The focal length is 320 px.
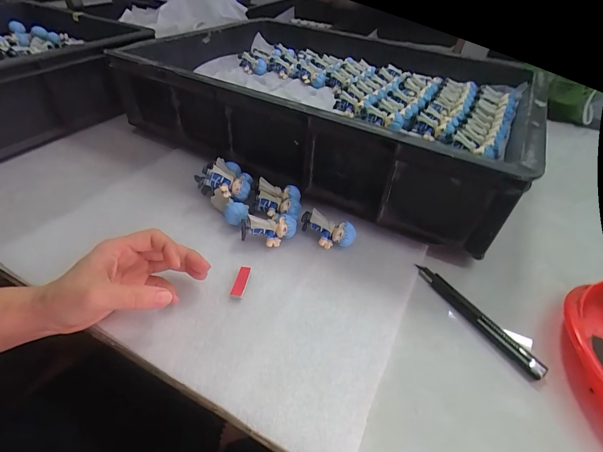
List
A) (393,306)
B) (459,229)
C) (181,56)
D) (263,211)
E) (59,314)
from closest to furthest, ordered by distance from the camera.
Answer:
1. (59,314)
2. (393,306)
3. (459,229)
4. (263,211)
5. (181,56)

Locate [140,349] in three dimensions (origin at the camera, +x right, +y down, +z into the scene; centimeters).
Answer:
(-13.6, 10.4, 26.8)

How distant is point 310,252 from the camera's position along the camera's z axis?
0.364 metres

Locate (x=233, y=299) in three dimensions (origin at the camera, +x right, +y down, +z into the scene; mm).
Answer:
(-66, 72, 310)

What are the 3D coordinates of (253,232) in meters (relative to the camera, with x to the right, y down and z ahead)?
(-0.054, 0.007, 0.358)

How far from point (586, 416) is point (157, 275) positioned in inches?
15.33

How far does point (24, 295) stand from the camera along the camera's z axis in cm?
25.3

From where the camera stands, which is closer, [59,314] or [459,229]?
[59,314]

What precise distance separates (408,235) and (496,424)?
19.7 cm

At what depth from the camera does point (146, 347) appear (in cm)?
27.0

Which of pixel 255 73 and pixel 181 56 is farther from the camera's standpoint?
pixel 255 73

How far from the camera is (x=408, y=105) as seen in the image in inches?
19.68

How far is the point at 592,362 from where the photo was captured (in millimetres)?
280

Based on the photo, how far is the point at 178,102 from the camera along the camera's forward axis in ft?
1.504

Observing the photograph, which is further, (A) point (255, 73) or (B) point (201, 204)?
(A) point (255, 73)

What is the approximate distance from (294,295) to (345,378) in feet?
0.300

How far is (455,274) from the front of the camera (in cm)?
35.5

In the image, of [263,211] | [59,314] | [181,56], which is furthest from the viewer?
[181,56]

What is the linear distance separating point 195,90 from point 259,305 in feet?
0.974

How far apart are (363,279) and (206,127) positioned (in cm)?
30.9

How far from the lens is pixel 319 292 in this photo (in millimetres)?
322

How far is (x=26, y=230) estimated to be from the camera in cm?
37.5

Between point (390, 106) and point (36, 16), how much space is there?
81.1cm
